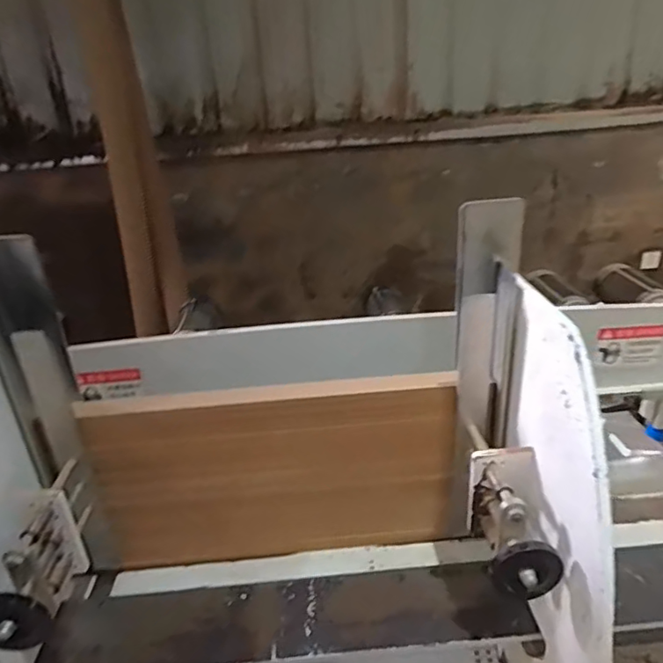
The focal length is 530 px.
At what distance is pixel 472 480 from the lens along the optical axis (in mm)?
658

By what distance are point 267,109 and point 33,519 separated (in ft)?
6.141

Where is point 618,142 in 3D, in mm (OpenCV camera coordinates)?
(1165, -769, 2163)

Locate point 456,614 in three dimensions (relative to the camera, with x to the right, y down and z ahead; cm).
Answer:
(16.7, 37.7, 71.0)

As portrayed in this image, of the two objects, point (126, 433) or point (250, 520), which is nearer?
point (126, 433)

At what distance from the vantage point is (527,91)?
89.44 inches

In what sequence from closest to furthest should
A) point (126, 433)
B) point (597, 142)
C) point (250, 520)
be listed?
point (126, 433) → point (250, 520) → point (597, 142)

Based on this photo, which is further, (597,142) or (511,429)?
(597,142)

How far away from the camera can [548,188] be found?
7.290ft

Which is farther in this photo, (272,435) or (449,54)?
(449,54)

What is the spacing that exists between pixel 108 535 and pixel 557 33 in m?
2.458

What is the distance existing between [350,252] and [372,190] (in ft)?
0.893

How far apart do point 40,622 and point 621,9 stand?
2707mm

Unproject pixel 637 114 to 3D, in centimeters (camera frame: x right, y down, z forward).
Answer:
(134.5, -95.1, 233.9)

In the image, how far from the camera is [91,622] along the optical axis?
2.359 feet

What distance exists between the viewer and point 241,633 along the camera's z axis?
2.273 ft

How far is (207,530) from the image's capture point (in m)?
0.814

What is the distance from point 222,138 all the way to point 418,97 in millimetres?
838

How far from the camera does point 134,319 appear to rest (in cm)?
203.9

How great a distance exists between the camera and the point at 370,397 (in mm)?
705

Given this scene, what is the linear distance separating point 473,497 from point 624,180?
2.082 meters

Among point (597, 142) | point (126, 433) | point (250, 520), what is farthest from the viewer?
point (597, 142)

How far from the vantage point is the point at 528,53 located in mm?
2232
